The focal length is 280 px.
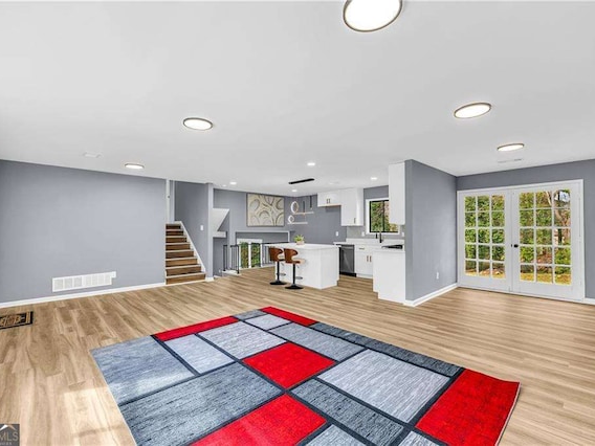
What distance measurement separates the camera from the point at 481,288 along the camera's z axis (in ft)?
19.5

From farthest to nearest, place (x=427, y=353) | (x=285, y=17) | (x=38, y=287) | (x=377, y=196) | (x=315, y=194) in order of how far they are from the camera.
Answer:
(x=315, y=194), (x=377, y=196), (x=38, y=287), (x=427, y=353), (x=285, y=17)

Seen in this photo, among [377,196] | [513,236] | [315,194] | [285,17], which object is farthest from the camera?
[315,194]

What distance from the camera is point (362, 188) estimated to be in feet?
26.5

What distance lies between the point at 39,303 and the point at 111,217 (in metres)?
1.87

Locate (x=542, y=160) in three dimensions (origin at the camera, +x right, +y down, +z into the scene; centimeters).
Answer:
(418, -107, 491)

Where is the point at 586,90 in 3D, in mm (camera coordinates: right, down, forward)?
(2335, -1077, 2340)

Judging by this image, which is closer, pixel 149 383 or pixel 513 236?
pixel 149 383

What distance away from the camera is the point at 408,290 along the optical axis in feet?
15.4

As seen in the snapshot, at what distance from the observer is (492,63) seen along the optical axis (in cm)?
193

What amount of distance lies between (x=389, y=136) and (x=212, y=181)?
15.2ft

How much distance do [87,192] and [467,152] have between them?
22.0 ft

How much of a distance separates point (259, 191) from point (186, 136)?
5.32 m

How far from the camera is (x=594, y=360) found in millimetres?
2818

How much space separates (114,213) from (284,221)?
19.1ft

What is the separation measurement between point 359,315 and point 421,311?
3.32 feet

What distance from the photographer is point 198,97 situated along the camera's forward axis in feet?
7.73

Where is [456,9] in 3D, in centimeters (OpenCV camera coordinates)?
(80, -108, 143)

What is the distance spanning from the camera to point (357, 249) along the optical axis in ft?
24.5

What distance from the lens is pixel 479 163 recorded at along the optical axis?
506 centimetres

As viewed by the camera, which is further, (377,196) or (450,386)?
(377,196)

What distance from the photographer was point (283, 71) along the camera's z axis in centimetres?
197

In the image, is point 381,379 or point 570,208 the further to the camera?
point 570,208
